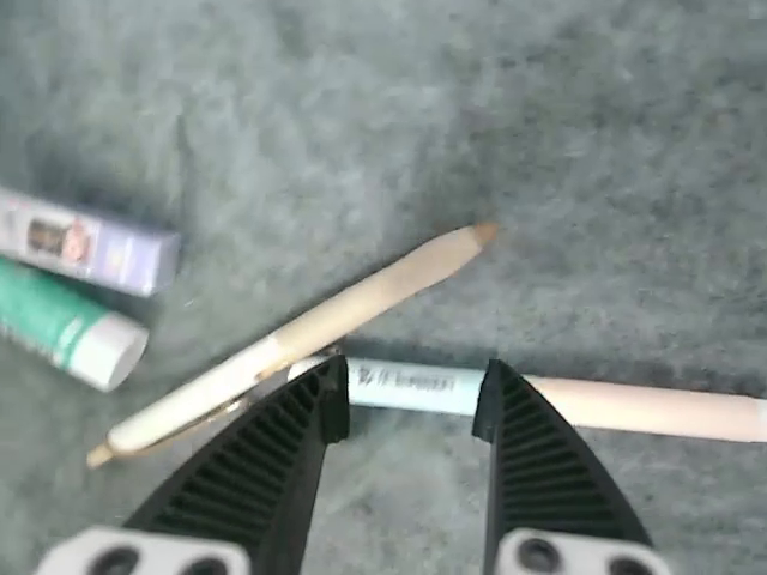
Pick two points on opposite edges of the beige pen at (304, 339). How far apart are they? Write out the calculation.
Physical size: about 15.0 cm
Endpoints: (90, 467), (495, 226)
Size in the image = sqrt((495 - 90)^2 + (467 - 226)^2) = 471 px
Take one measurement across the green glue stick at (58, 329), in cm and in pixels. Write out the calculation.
Physical size: about 2.0 cm
Endpoints: (44, 356), (77, 294)
Size in the image = sqrt((77 - 44)^2 + (356 - 294)^2) = 70 px
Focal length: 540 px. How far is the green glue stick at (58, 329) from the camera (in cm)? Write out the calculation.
Depth = focal length * physical size / size in the image = 540 * 2.0 / 70 = 15.4 cm
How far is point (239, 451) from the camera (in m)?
0.098
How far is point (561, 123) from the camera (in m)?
0.143
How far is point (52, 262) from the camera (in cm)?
15.5
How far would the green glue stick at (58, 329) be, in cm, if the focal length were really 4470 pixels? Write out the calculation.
Depth = focal length * physical size / size in the image = 4470 * 2.0 / 70 = 127.7 cm
